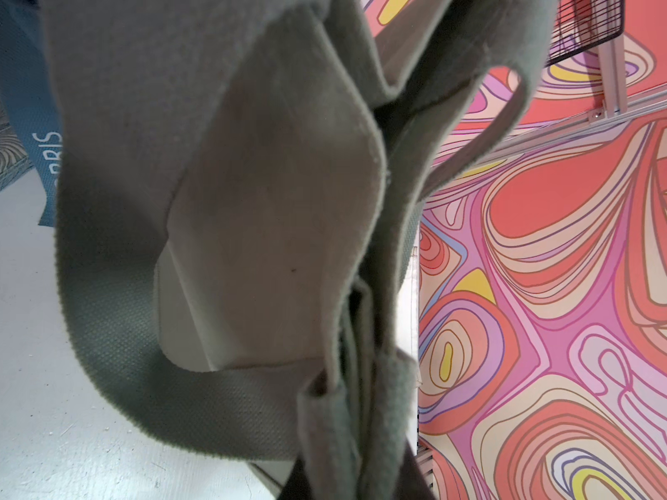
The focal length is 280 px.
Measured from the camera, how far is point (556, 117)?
0.617 meters

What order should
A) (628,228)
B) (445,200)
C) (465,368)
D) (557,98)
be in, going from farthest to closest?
(445,200)
(465,368)
(557,98)
(628,228)

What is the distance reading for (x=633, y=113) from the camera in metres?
0.540

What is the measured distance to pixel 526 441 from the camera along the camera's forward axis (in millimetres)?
578

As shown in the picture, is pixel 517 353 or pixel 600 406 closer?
pixel 600 406

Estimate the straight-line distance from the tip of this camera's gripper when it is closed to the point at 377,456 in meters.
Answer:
0.037

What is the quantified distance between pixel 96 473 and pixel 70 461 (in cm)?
2.8

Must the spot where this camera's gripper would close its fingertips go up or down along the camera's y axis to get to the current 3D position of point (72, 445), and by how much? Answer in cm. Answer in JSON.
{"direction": "down", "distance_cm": 14.0}

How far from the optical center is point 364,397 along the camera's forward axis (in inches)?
2.58

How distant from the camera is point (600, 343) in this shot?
0.517 metres

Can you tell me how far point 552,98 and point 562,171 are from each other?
0.519ft

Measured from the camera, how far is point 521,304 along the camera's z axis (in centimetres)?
63.3

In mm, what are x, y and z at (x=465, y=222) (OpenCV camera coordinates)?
(381, -76, 781)

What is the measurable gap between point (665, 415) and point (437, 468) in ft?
1.567

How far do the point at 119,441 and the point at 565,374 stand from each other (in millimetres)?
751

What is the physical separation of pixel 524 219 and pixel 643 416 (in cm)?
40.9

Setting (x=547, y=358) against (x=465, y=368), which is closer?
(x=547, y=358)

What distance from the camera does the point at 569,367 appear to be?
54.6 cm

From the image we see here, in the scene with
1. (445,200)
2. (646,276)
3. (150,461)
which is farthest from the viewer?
(445,200)

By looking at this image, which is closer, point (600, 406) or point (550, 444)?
point (600, 406)

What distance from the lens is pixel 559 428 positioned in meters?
0.541

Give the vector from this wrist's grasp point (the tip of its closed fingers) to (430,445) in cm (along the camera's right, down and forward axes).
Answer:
(25.2, 43.6, 63.7)

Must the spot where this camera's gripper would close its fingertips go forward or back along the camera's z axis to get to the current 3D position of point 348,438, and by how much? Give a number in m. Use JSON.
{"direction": "back", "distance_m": 0.036}

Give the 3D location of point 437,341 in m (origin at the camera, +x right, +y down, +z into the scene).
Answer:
(0.294, 0.241, 0.774)

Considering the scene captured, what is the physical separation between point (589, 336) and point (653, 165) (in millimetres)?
344

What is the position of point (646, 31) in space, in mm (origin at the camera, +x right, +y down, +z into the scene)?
(521, -341, 424)

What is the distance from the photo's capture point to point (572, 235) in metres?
0.585
